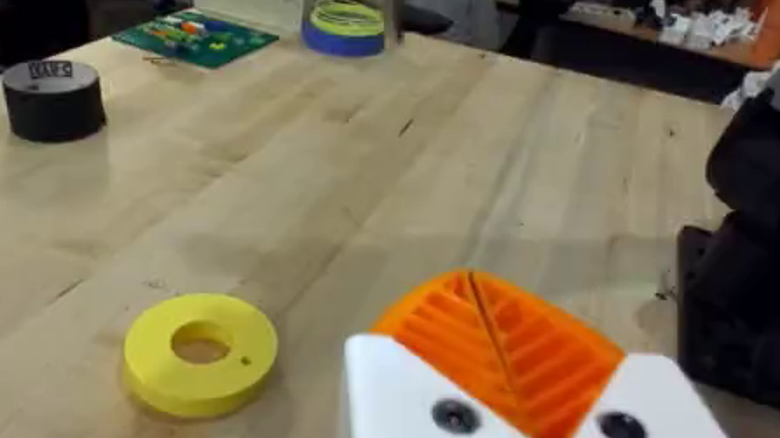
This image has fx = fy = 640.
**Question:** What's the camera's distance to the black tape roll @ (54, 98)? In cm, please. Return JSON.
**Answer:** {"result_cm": 56}

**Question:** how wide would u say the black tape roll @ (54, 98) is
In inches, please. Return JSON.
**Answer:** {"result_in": 3}

